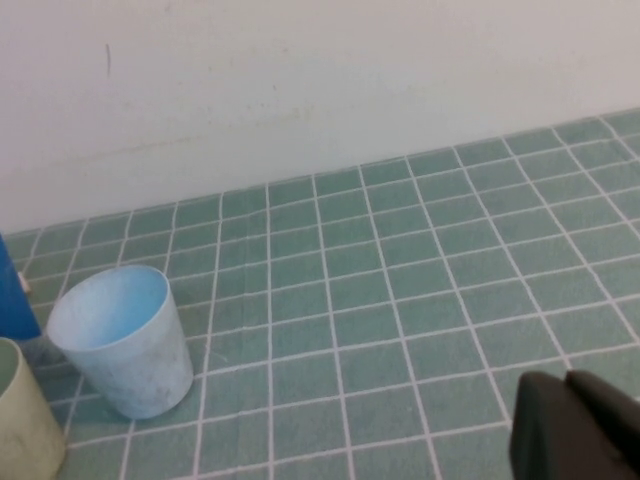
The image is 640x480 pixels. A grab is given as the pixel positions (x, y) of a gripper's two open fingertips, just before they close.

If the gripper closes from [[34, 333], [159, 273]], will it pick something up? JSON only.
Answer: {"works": false, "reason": "slips"}

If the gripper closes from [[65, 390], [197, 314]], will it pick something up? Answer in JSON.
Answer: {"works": true}

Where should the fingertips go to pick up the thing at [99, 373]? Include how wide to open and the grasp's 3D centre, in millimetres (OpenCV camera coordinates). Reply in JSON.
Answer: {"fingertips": [[58, 372], [190, 303]], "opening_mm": 90, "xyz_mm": [-120, 58, 392]}

